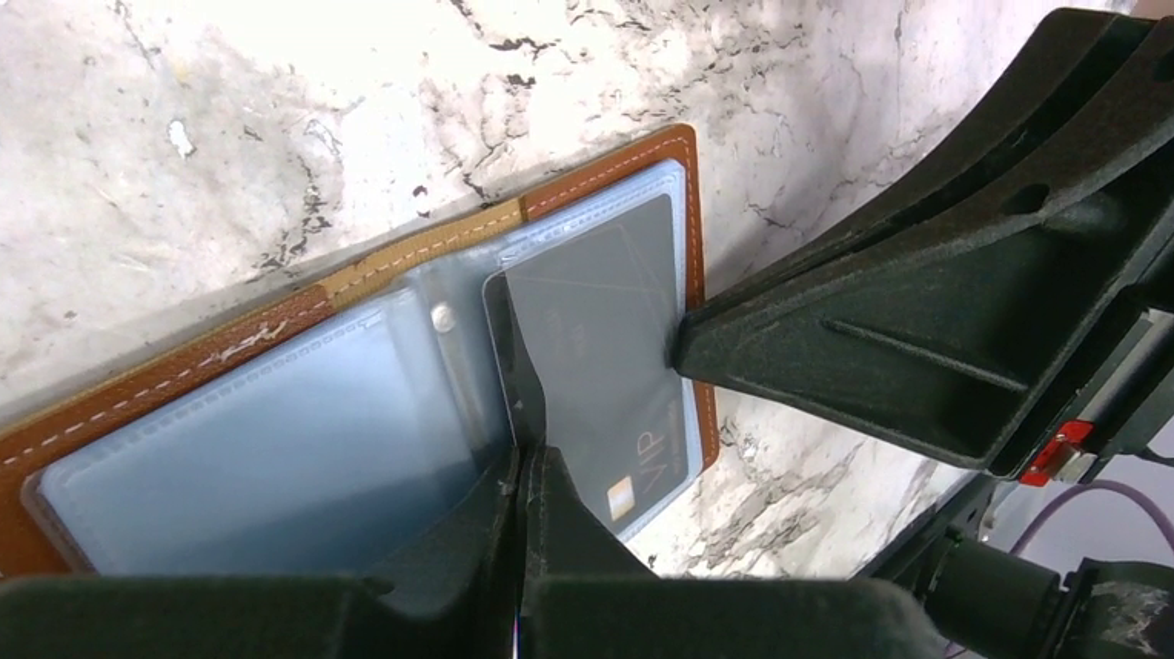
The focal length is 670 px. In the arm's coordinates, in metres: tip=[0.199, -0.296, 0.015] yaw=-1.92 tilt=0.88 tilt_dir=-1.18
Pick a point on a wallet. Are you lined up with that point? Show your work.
Wallet: pixel (2, 538)
Going straight down, the gripper lands at: (525, 460)
Offset right in the image ≈ -0.089 m
Offset up in the image ≈ 0.017 m (measured parallel to the ground, though from here the point appears below the landing spot)
Image right, in the arm's axes = (cos(yaw), sin(yaw)) = (cos(-1.92), sin(-1.92)) = (-0.342, -0.940)
Image up, in the arm's axes = (-sin(yaw), cos(yaw)) = (0.940, -0.342)
Move = offset right × image right + offset up × image up = -0.089 × (-0.342, -0.940) + 0.017 × (0.940, -0.342) = (0.046, 0.078) m
New position = tip + move = (0.199, -0.296) + (0.046, 0.078) = (0.245, -0.218) m
Distance to move = √(0.046² + 0.078²) = 0.091 m
Lined up (within 0.02 m)? 0.091 ≥ 0.02, so no
